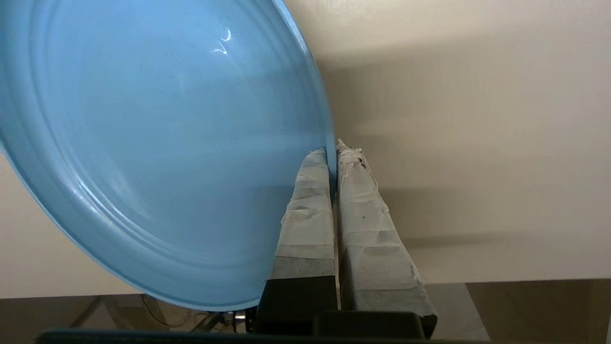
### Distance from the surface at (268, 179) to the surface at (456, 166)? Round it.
approximately 0.10 m

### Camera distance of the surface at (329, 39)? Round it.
approximately 0.15 m

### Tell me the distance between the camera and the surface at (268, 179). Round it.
approximately 0.18 m

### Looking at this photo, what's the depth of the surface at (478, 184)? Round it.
approximately 0.17 m

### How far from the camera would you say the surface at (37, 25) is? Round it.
approximately 0.16 m

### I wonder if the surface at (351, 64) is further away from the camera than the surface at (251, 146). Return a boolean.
false

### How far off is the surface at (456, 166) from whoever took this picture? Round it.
approximately 0.16 m

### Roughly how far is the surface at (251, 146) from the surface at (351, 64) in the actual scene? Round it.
approximately 0.07 m

